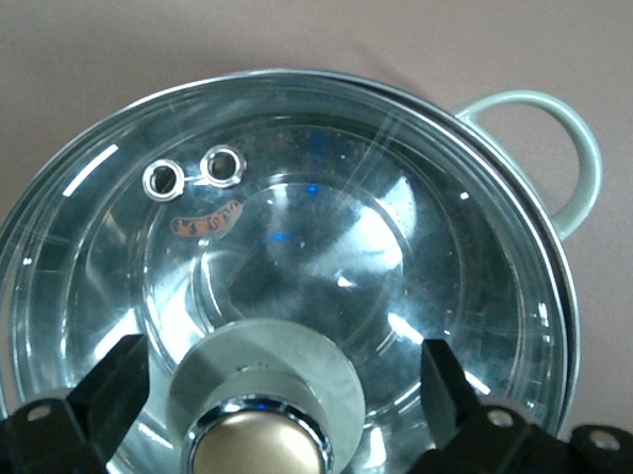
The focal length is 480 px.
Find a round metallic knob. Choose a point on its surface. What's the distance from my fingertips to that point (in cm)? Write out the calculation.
Where the fingertips would meet: pixel (285, 364), depth ~ 16.4 cm
Round metallic knob: pixel (255, 442), depth ~ 13.1 cm
Ahead = object depth - fingertip depth = 13.1 - 16.4 = -3.3 cm
Right of the fingertips ~ -0.6 cm
Down from the fingertips ~ 0.9 cm
Straight-line distance = sqrt(ahead**2 + right**2 + down**2) = sqrt((-3.3)**2 + (-0.6)**2 + 0.9**2) = 3.5 cm
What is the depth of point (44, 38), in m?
0.309
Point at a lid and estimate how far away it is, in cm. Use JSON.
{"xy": [266, 167], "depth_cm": 23.0}
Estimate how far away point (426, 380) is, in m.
0.143
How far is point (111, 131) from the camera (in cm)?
18.0
